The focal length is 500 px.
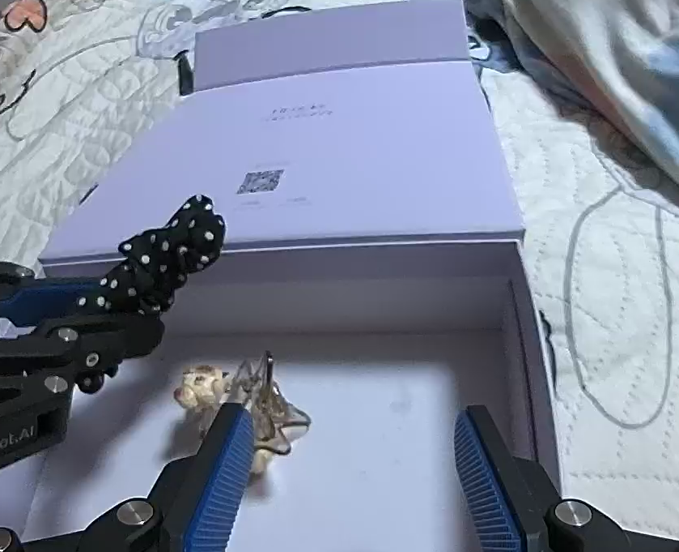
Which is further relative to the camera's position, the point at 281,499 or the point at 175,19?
the point at 175,19

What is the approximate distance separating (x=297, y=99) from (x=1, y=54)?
0.42 meters

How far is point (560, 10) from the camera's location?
12.62 inches

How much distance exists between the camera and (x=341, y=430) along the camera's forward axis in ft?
0.64

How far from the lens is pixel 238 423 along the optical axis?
109mm

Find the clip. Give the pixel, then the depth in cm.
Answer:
(271, 419), 18.1 cm

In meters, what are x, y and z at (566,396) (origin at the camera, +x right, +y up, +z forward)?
(0.093, -0.049, 0.185)

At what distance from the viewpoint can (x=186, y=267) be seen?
0.595 ft

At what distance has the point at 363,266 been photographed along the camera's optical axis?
7.58 inches

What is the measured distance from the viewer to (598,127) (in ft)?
1.01

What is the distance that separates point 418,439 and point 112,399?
5.72 inches

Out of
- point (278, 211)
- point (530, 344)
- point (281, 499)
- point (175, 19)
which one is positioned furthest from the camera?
point (175, 19)

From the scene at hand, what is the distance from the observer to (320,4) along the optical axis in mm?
454

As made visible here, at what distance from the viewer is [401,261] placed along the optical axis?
0.19 metres

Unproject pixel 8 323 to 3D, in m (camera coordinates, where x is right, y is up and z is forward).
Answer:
(-0.198, -0.028, 0.250)

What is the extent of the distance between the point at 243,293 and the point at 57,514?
136mm

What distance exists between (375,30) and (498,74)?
0.11 metres

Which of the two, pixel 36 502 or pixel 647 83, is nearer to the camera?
pixel 36 502
